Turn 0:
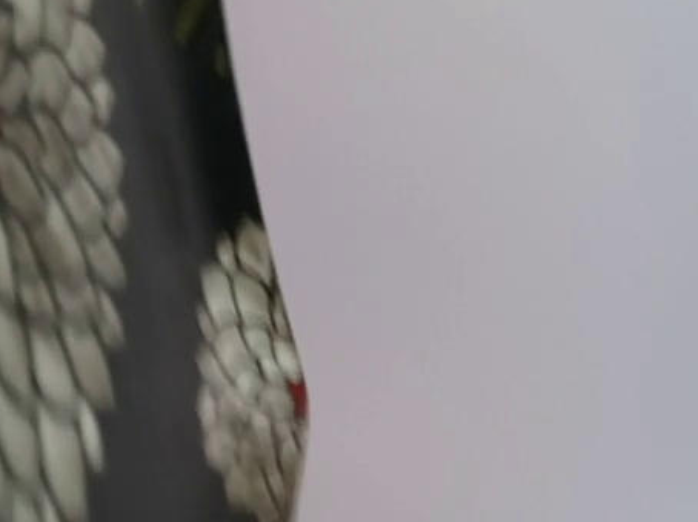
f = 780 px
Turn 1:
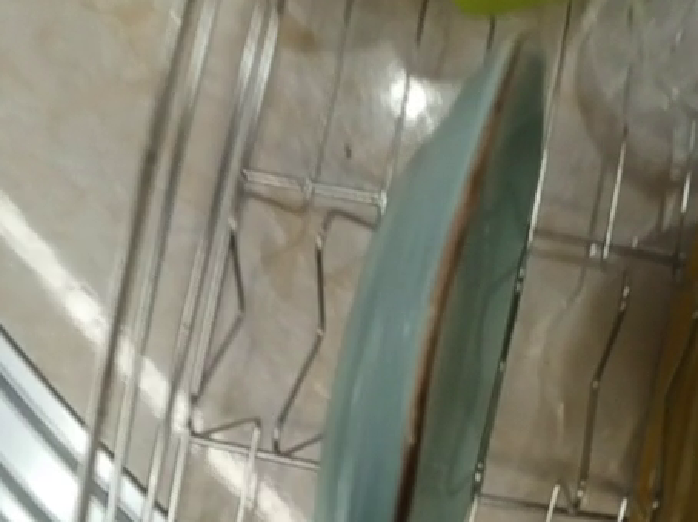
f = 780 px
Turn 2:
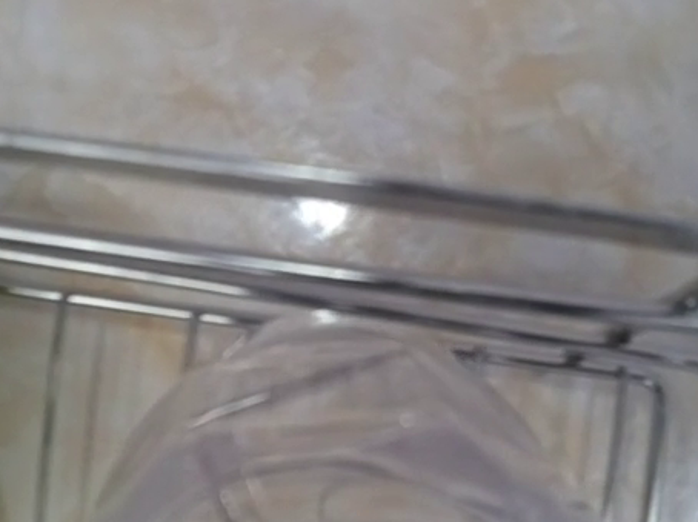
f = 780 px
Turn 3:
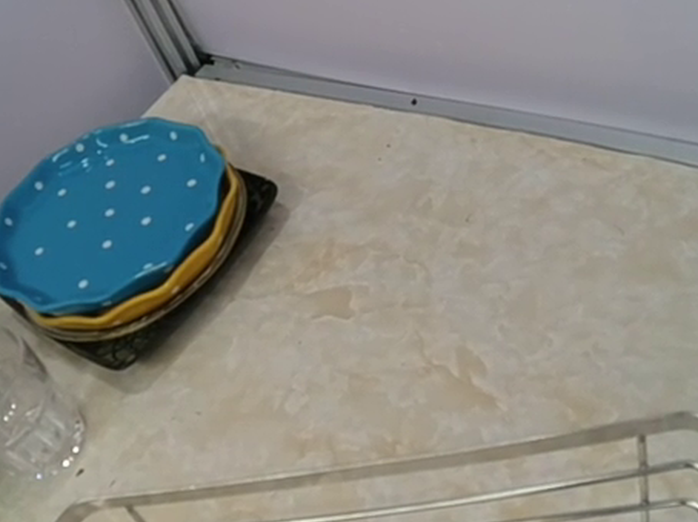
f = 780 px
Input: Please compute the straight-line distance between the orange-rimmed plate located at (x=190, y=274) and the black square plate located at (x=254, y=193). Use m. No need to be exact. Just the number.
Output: 0.09
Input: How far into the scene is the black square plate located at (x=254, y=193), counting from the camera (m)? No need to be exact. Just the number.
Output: 0.59
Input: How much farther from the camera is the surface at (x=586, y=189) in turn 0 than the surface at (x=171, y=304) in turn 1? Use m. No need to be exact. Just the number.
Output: 0.24
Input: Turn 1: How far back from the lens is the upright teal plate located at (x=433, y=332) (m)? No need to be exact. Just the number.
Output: 0.13
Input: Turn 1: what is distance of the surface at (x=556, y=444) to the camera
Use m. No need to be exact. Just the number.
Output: 0.33
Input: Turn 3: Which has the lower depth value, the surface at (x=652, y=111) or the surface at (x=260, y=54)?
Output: surface at (x=652, y=111)
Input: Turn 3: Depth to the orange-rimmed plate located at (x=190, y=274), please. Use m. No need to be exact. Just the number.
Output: 0.54
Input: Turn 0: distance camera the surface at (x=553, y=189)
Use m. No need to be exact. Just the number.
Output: 0.57
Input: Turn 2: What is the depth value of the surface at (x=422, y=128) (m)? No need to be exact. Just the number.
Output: 0.19
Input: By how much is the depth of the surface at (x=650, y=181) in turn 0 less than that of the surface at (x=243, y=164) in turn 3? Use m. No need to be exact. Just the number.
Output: 0.11
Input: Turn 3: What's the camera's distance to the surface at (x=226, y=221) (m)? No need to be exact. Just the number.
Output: 0.56
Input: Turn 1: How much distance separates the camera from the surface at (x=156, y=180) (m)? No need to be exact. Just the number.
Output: 0.33
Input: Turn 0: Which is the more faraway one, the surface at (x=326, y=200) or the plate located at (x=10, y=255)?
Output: surface at (x=326, y=200)
